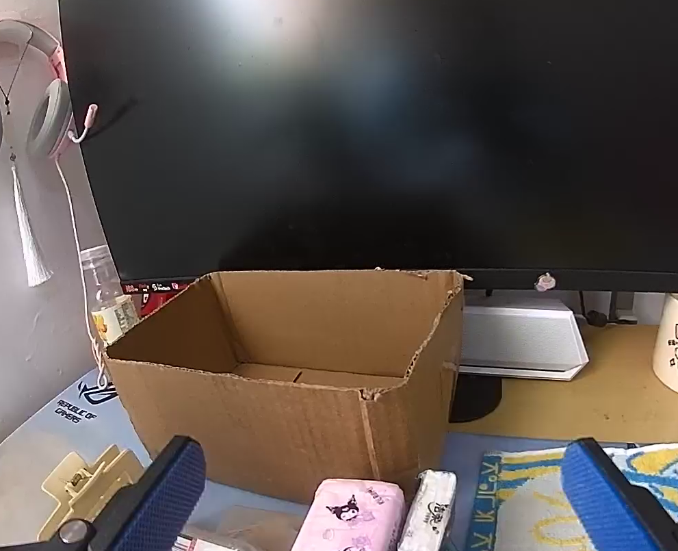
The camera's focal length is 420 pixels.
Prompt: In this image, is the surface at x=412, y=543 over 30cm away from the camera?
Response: no

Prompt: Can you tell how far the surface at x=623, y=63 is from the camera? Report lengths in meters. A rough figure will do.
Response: 0.21m

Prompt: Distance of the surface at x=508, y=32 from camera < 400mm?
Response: yes

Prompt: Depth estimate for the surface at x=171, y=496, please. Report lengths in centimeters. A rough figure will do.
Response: 8cm

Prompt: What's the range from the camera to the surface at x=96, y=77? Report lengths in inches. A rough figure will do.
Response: 14in

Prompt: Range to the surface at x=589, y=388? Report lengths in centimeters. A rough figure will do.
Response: 31cm

